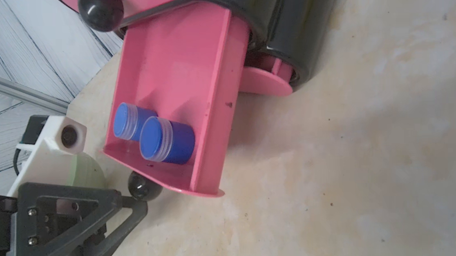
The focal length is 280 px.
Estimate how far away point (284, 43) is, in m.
0.203
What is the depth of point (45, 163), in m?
0.247
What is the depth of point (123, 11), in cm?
20.5
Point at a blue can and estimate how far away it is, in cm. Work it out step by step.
Position in the image: (166, 136)
Edge pixels: (164, 161), (170, 121)
Span in pixels = sqrt((170 - 164)^2 + (161 - 121)^2) = 40 px
Real span ≈ 2.9 cm
Distance = focal length * real span / span in pixels = 280 * 2.9 / 40 = 20.3 cm
